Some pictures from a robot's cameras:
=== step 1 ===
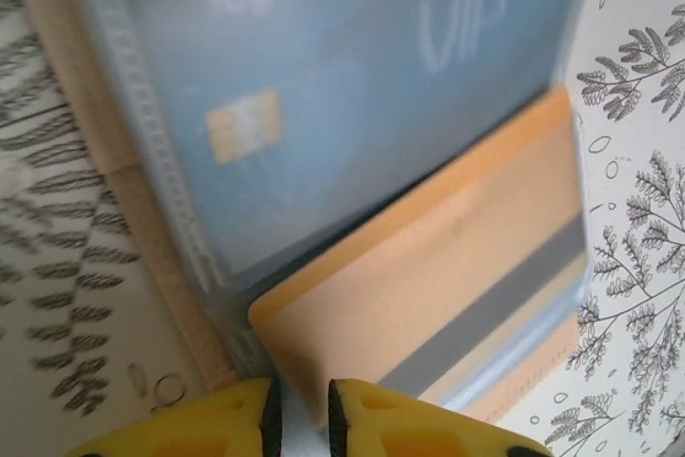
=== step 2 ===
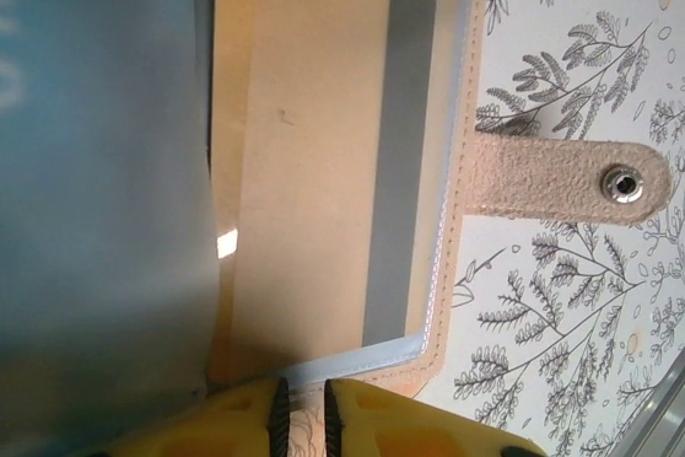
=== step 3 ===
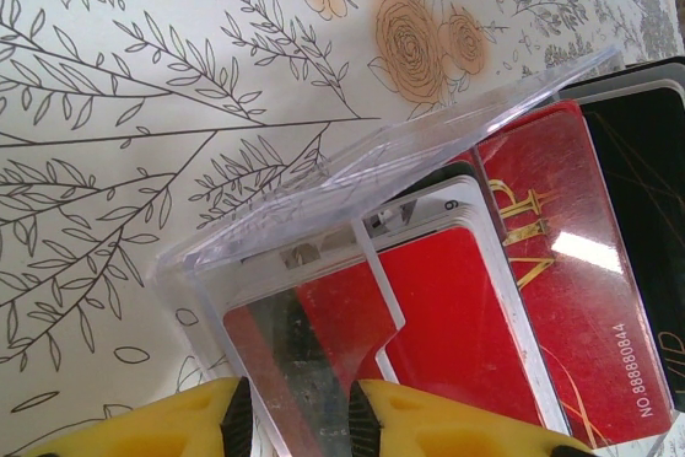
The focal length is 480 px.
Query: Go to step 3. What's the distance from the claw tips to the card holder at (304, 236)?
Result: Distance is 1.3 inches.
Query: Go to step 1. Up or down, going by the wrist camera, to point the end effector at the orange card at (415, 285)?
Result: Move the hand up.
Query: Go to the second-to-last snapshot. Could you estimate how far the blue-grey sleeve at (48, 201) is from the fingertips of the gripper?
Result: Around 2.3 inches, I'd say.
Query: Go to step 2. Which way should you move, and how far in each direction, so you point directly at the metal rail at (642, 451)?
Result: Shift 6.1 inches right and 4.5 inches down.
